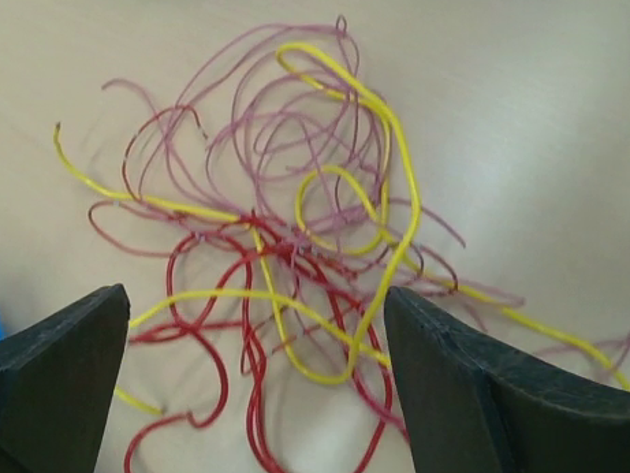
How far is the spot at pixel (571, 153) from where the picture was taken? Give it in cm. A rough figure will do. 24 centimeters
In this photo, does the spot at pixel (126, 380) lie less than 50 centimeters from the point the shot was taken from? yes
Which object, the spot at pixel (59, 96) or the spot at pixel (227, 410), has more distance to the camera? the spot at pixel (59, 96)
